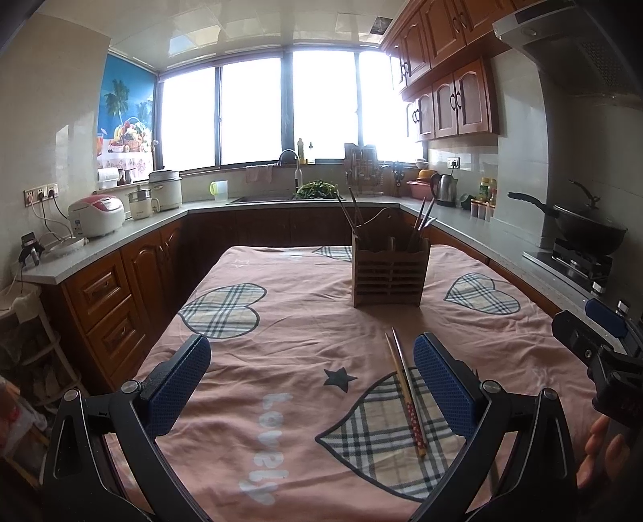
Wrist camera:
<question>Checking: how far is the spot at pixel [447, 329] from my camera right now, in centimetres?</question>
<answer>about 37.8 cm</answer>
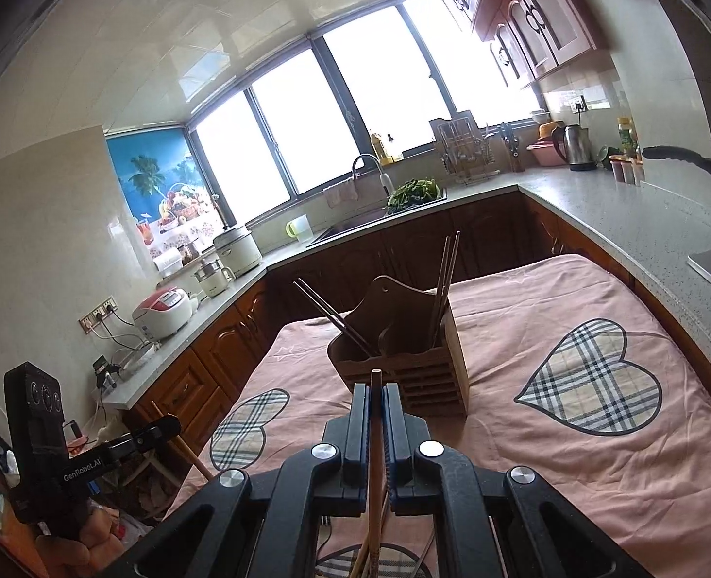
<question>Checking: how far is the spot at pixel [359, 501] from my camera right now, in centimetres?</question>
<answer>about 6.3 cm</answer>
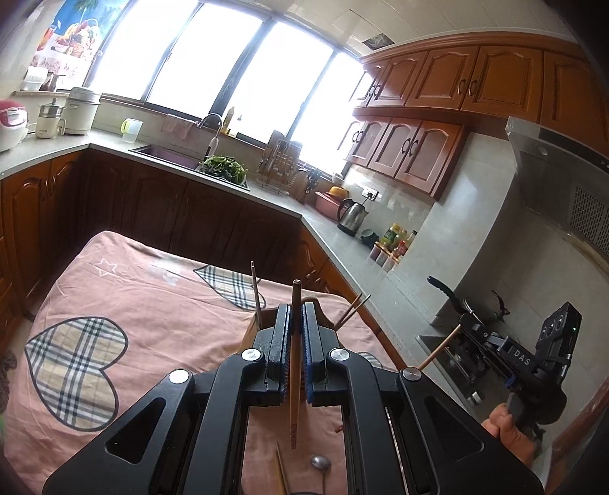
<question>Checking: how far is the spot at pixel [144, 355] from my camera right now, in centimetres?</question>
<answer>about 28.6 cm</answer>
